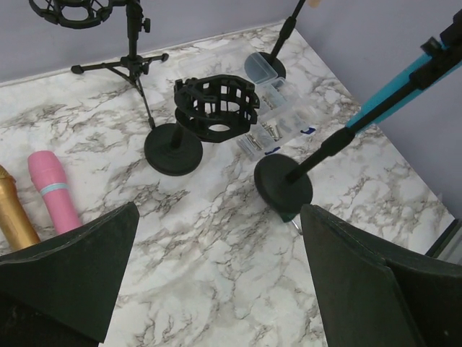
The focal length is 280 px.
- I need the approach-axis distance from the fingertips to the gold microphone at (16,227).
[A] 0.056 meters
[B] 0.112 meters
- B
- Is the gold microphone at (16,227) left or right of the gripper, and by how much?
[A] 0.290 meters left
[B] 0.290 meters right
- A
